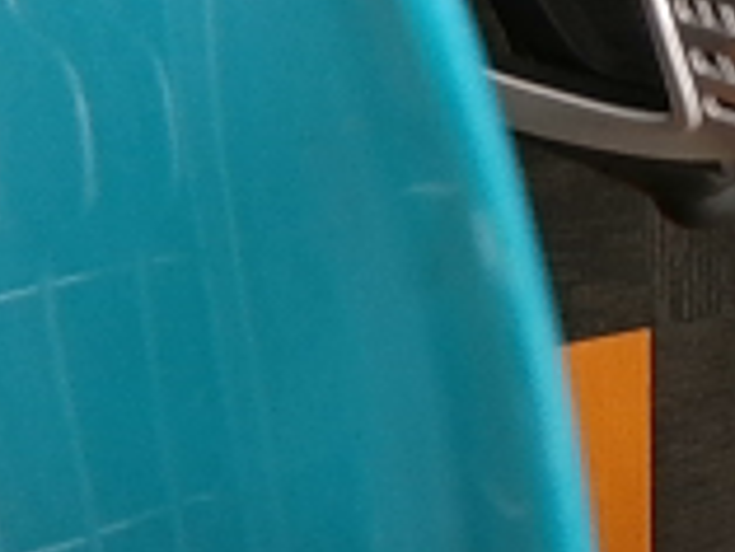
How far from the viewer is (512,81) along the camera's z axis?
38.57 inches

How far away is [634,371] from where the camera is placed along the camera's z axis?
1.76m

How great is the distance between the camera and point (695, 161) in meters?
0.98

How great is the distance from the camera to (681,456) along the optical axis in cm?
182.6

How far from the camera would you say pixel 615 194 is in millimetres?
1716

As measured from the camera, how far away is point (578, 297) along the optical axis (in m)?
1.69

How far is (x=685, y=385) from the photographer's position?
1.82 m

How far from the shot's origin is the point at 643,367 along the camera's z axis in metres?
1.77

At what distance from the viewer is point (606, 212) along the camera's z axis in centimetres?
170.7
